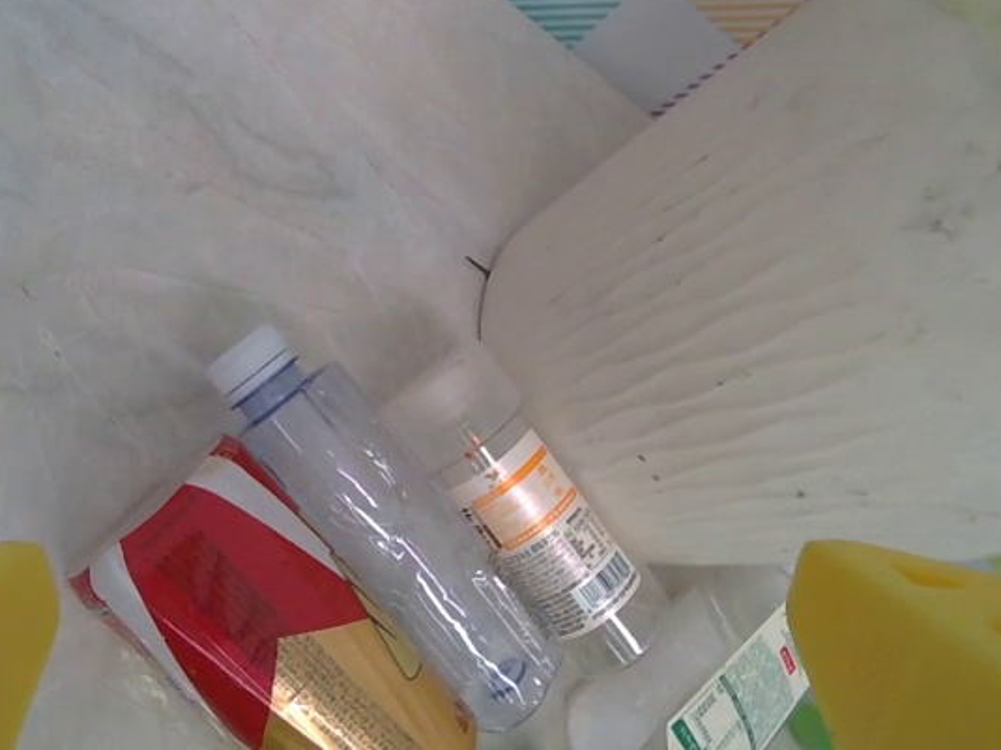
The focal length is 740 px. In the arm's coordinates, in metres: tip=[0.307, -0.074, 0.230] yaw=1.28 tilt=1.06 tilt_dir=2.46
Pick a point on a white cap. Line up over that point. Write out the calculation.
White cap: at (262, 356)
Spot straight below the gripper: (72, 649)
Gap right in the picture ≈ 0.040 m
Gap up in the picture ≈ 0.101 m
Picture right, in the arm's axes = (cos(yaw), sin(yaw)) = (cos(1.28), sin(1.28)) = (0.287, 0.958)
Picture up, in the arm's axes = (-sin(yaw), cos(yaw)) = (-0.958, 0.287)
Move = gap right × picture right + gap up × picture up = 0.040 × (0.287, 0.958) + 0.101 × (-0.958, 0.287) = (-0.085, 0.067) m
Target = tip + move = (0.307, -0.074) + (-0.085, 0.067) = (0.222, -0.007) m
Length of the move = √((-0.085)² + 0.067²) = 0.108 m
Already lined up (within 0.02 m)? 0.108 ≥ 0.02, so no
